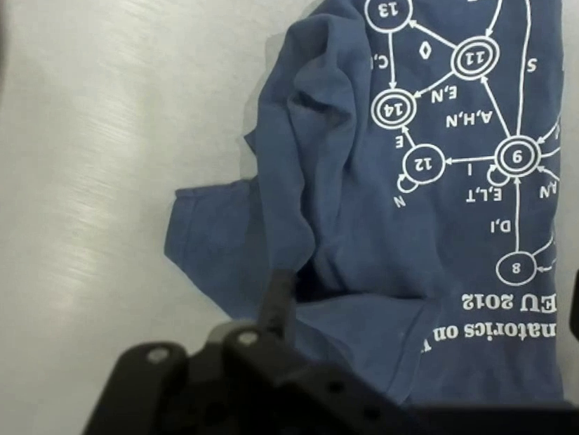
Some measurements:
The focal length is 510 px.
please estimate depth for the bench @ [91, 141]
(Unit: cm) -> Maybe 36.7 centimetres.
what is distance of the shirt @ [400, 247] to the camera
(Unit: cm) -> Roughly 33.4 centimetres.
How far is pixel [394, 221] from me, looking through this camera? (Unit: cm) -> Close to 33.4 centimetres.
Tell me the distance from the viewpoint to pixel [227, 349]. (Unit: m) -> 0.113 metres from the camera.
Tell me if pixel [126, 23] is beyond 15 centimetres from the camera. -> Yep
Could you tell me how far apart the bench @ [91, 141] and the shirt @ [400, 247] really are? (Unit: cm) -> Straight line: 22.2 centimetres.
